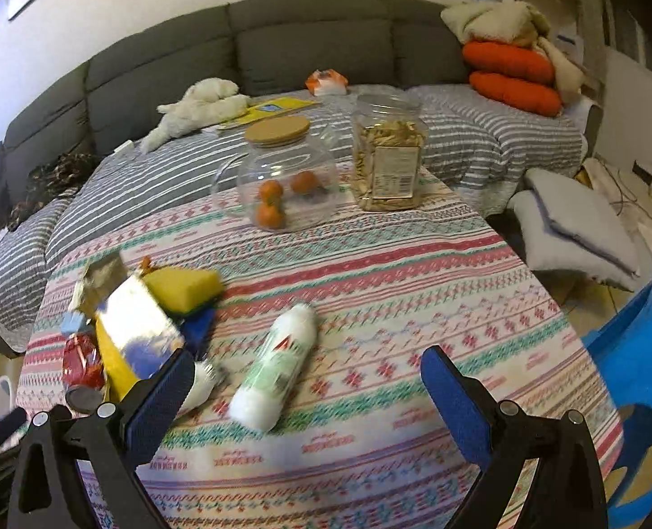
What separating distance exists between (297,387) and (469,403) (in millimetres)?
168

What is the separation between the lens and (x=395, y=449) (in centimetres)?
16.8

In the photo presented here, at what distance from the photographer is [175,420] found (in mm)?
191

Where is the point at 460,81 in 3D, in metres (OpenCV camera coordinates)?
(0.538, -0.718, 0.821)

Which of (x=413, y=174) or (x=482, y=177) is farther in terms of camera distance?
(x=482, y=177)

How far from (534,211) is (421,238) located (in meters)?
0.437

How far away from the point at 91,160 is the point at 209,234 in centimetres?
72.3

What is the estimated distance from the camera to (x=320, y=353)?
0.233m

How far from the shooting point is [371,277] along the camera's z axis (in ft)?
0.947

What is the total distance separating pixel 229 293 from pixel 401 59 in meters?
1.002

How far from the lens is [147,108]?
0.661m

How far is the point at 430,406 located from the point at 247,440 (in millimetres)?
148

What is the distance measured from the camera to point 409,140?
306 mm

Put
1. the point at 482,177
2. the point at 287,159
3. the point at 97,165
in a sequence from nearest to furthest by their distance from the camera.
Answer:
1. the point at 287,159
2. the point at 482,177
3. the point at 97,165

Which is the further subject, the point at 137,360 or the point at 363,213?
the point at 363,213

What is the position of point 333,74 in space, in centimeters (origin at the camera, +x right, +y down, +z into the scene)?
(3.3, -56.3, 68.0)

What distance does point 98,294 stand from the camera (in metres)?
0.219

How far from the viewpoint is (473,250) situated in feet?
1.034

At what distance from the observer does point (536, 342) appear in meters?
0.215

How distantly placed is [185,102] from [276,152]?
1.459 feet

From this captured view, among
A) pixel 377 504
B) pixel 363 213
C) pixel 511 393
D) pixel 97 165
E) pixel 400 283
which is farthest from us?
pixel 97 165

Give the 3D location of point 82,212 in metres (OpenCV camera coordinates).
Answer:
(-0.500, -0.115, 0.401)

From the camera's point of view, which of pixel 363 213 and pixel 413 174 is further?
pixel 363 213
